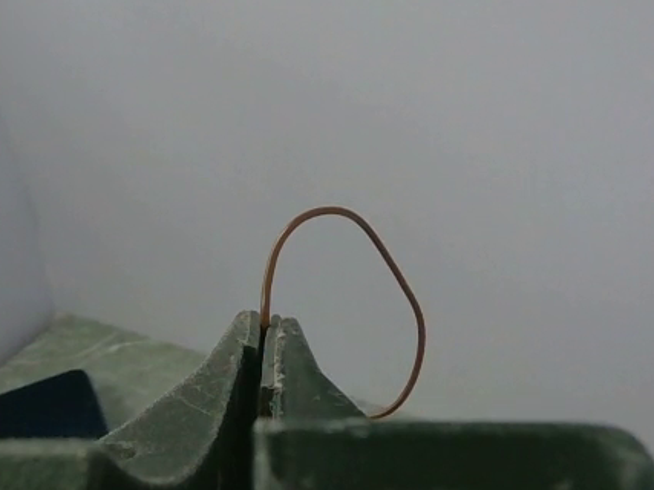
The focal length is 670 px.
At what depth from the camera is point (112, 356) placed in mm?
982

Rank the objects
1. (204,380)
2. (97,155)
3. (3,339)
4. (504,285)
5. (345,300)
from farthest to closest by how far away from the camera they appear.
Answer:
1. (3,339)
2. (97,155)
3. (345,300)
4. (504,285)
5. (204,380)

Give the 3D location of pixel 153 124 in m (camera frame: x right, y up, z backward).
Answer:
(-0.217, 0.150, -0.819)

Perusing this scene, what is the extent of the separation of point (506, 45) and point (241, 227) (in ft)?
1.293

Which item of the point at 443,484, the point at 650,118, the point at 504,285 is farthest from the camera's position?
the point at 504,285

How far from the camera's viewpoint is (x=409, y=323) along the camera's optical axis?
0.795 metres

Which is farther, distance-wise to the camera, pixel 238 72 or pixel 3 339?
pixel 3 339

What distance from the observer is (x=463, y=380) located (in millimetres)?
800

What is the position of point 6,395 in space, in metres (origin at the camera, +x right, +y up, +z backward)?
(-0.417, -0.196, -0.840)

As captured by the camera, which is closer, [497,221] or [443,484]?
[443,484]

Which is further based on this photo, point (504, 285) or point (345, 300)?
point (345, 300)

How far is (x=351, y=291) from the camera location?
810 mm

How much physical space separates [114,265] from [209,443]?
958 mm

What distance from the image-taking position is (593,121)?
1.941ft

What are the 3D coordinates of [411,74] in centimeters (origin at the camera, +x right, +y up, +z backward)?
(8.0, 16.4, -64.4)

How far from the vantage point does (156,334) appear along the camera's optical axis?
101.7 centimetres

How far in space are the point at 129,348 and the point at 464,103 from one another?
0.631 metres

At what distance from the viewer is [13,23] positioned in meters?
0.838

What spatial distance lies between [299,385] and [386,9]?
57.7cm

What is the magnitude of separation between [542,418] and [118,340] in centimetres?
62.2

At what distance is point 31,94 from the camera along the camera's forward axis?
0.888 m

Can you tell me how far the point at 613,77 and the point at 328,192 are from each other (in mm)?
314

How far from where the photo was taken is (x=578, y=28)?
21.98 inches
